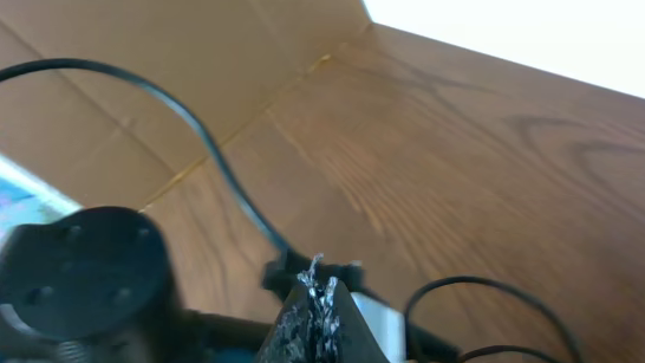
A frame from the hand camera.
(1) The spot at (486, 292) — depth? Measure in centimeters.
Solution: 42.8
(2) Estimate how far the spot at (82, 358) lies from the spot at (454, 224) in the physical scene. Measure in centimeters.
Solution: 44.6
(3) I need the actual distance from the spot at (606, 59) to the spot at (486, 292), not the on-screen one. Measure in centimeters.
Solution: 33.3
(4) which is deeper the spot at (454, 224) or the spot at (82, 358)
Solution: spot at (454, 224)
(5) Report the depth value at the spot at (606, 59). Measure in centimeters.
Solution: 48.8
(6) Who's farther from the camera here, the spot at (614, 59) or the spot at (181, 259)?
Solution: spot at (181, 259)
